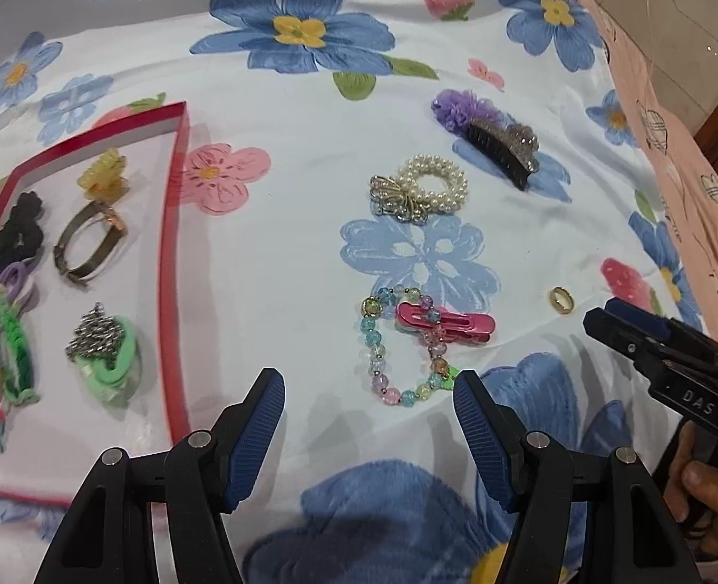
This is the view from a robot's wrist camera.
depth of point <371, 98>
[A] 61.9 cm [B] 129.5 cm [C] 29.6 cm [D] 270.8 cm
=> C
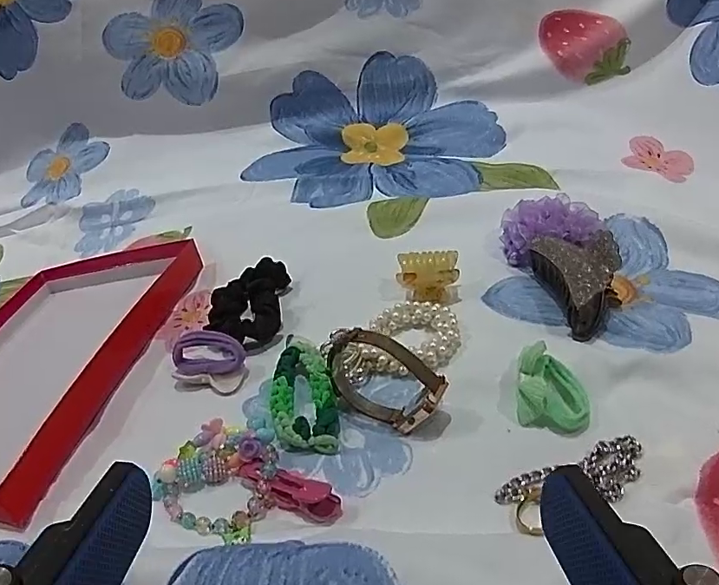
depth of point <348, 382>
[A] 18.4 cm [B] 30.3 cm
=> B
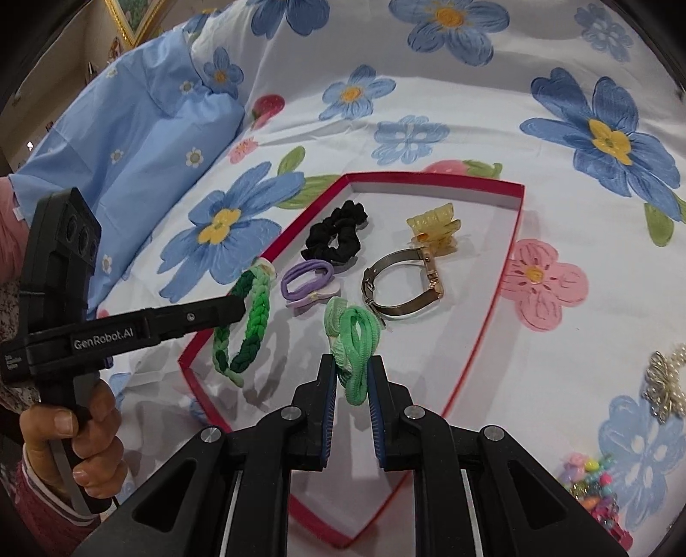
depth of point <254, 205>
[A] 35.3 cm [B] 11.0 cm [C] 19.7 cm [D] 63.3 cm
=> A
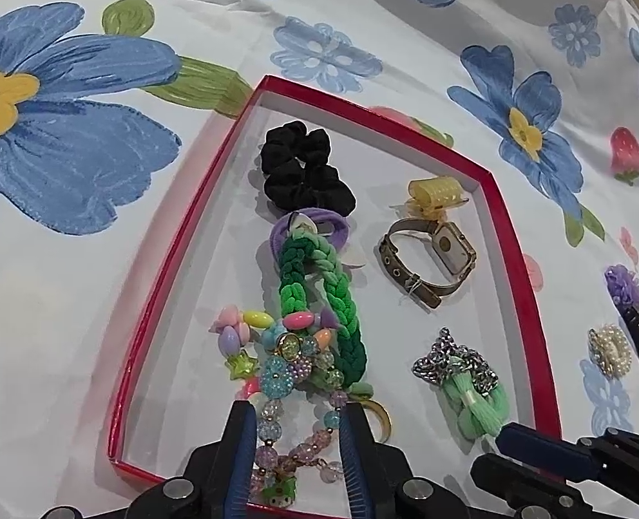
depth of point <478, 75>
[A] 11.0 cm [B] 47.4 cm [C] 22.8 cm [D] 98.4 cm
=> B
